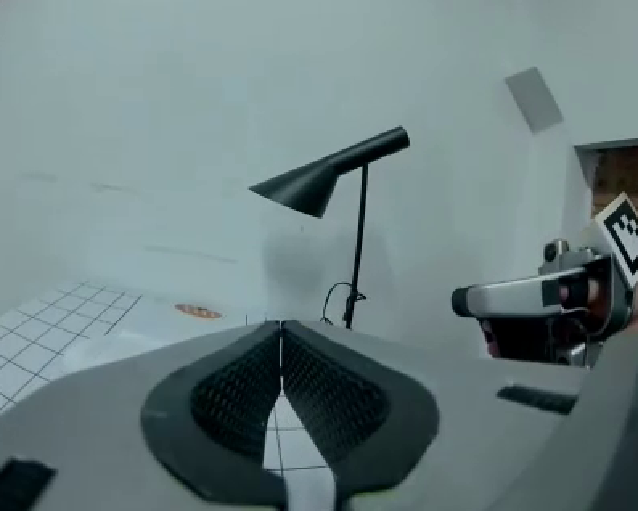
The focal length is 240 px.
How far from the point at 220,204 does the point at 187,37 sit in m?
0.511

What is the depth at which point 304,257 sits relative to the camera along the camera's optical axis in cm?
67.1

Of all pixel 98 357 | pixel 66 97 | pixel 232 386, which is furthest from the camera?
pixel 66 97

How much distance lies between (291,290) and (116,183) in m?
0.588

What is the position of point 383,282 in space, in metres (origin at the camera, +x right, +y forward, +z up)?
(0.190, 0.738, -0.081)

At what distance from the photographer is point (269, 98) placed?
0.545 meters

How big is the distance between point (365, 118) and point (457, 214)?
41.9 centimetres

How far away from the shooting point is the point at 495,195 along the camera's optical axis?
2.500ft

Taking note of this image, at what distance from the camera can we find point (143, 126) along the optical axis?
0.491 meters

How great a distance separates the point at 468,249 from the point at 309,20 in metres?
0.878

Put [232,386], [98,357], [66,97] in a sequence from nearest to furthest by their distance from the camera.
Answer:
[232,386] < [98,357] < [66,97]

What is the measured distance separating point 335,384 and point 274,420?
1.206ft

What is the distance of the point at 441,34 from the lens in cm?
58.6

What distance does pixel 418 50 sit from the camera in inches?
23.12

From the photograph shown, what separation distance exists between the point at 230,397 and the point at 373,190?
65.9cm

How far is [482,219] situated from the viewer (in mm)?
770

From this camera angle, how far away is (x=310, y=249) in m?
0.670

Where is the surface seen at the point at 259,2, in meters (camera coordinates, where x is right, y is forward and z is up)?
(-0.143, 0.454, 0.729)

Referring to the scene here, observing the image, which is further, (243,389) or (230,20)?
(230,20)

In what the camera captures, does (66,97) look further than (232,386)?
Yes

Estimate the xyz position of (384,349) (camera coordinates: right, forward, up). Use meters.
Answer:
(0.023, 0.086, -0.033)

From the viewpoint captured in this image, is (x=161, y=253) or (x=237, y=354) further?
(x=161, y=253)

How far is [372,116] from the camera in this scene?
0.612 meters
